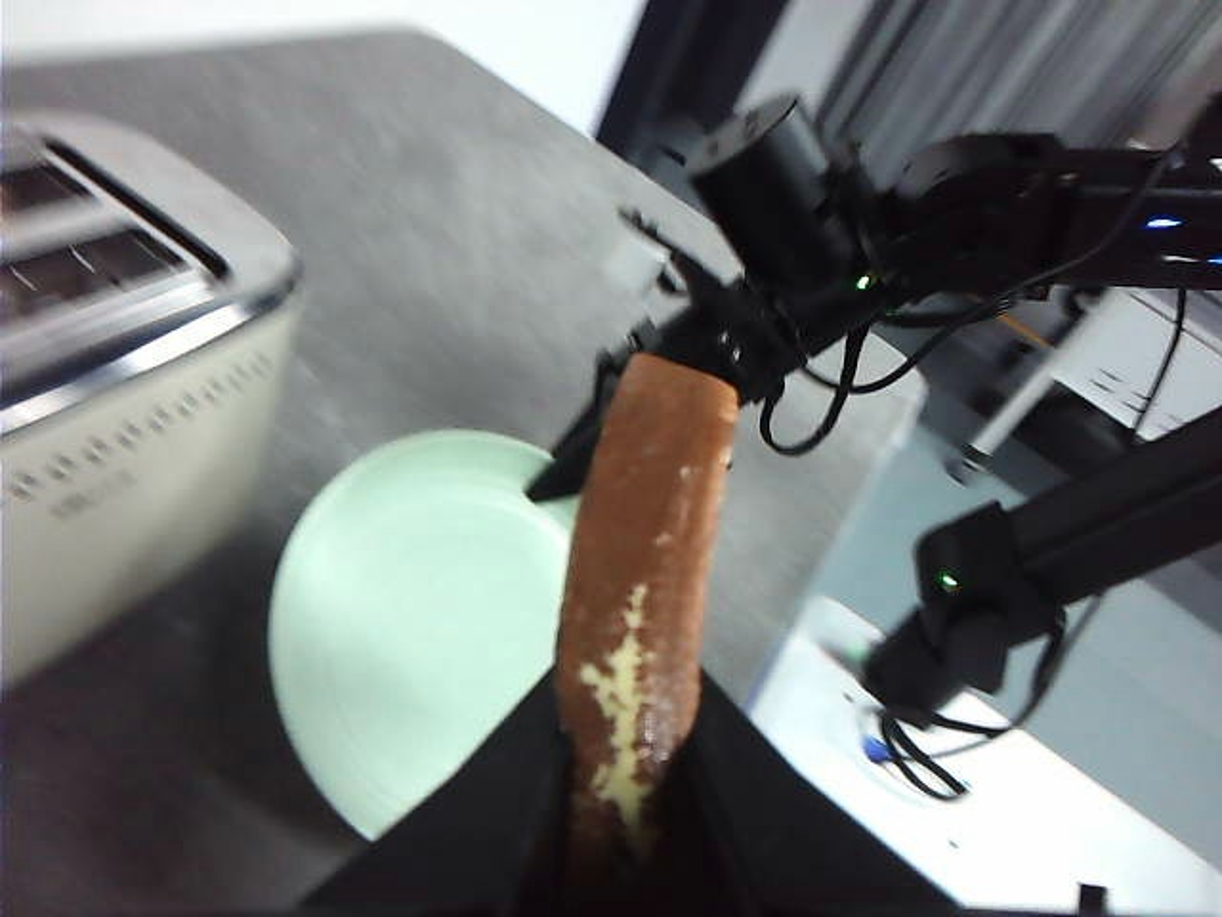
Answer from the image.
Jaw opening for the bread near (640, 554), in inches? Something like 0.5 in.
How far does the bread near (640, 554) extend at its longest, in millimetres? That's around 53 mm.
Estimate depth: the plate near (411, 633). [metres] The depth is 0.414 m.
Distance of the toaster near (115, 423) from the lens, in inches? The camera is 12.5 in from the toaster near (115, 423).
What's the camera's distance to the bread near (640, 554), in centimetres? Depth: 8.4 cm.
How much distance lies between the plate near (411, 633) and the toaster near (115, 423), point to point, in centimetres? 16.0 cm
